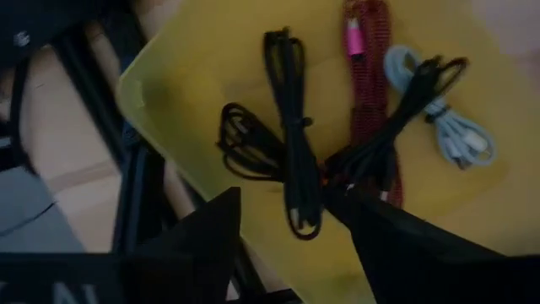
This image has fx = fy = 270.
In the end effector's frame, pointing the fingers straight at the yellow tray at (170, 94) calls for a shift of 9.7 centimeters left and 2.5 centimeters up.
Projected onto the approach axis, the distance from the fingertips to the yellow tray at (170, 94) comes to 13.9 centimeters.
